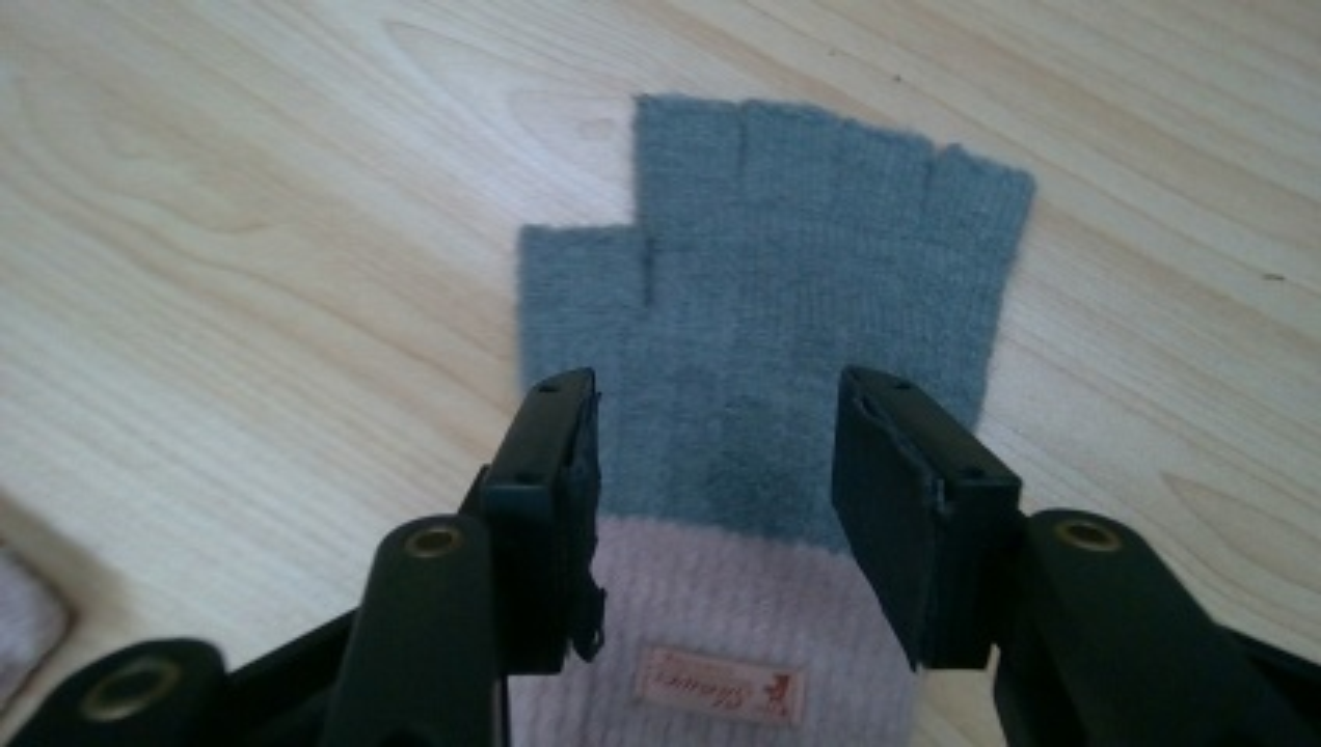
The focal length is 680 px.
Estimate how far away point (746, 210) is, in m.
0.159
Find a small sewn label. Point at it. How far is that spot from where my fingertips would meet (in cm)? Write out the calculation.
Where the fingertips would meet: pixel (713, 412), depth ~ 11.2 cm
Small sewn label: pixel (699, 683), depth ~ 12.9 cm
Ahead = object depth - fingertip depth = 12.9 - 11.2 = 1.7 cm
Right of the fingertips ~ -0.1 cm
Down from the fingertips ~ 5.3 cm
Straight-line distance = sqrt(ahead**2 + right**2 + down**2) = sqrt(1.7**2 + (-0.1)**2 + 5.3**2) = 5.6 cm
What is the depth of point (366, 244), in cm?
16.4
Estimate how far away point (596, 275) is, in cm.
15.8
